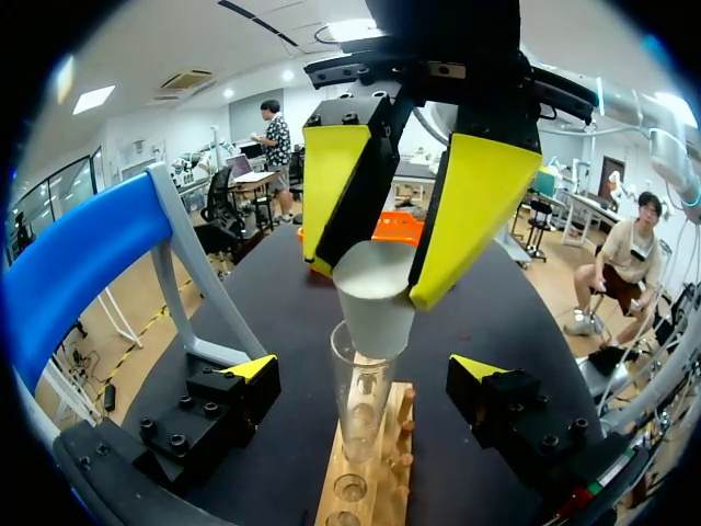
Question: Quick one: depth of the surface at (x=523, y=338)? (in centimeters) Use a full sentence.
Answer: In this image, the depth of the surface at (x=523, y=338) is roughly 30.8 centimetres.

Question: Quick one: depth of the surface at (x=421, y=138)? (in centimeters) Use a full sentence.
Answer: In this image, the depth of the surface at (x=421, y=138) is roughly 423.7 centimetres.

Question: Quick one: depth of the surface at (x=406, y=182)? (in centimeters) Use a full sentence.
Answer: In this image, the depth of the surface at (x=406, y=182) is roughly 157.9 centimetres.

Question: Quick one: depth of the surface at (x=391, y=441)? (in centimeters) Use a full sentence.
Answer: In this image, the depth of the surface at (x=391, y=441) is roughly 18.8 centimetres.

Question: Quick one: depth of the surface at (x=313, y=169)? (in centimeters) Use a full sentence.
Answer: In this image, the depth of the surface at (x=313, y=169) is roughly 8.8 centimetres.

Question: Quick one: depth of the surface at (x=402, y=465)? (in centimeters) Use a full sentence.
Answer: In this image, the depth of the surface at (x=402, y=465) is roughly 12.9 centimetres.

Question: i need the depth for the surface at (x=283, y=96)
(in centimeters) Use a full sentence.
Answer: The surface at (x=283, y=96) sits 400.7 centimetres from the camera.

